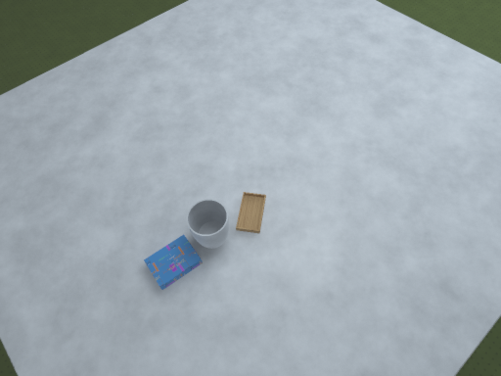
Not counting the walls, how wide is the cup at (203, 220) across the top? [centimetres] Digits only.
7
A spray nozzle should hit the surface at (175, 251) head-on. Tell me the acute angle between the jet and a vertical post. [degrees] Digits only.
0
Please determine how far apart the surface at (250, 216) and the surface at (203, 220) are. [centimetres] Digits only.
9
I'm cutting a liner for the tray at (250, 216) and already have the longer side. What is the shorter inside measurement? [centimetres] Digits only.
4
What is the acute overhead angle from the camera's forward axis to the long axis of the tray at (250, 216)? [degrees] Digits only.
13
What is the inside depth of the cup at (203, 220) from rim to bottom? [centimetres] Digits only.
7
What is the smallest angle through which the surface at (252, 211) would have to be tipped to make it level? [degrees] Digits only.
0
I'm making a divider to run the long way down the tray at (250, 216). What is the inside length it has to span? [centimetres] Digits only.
7
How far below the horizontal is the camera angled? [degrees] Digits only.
58
